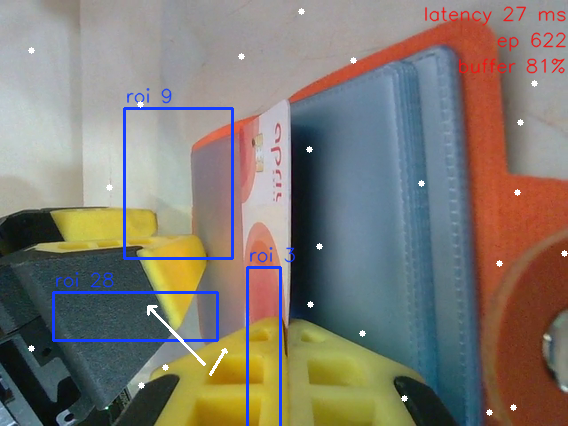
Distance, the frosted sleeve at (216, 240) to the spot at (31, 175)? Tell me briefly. About 51 centimetres apart.
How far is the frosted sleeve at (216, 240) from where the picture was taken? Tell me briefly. Estimated at 16 centimetres.
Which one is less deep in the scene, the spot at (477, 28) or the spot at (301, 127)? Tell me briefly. The closer one is the spot at (477, 28).
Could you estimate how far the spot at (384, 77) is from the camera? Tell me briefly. Depth: 8 centimetres.
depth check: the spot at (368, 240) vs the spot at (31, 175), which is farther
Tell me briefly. the spot at (31, 175)
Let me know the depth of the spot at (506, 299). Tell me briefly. It's 6 centimetres away.
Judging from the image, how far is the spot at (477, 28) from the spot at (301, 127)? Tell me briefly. It comes to 5 centimetres.
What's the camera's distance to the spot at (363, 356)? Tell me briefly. Estimated at 7 centimetres.
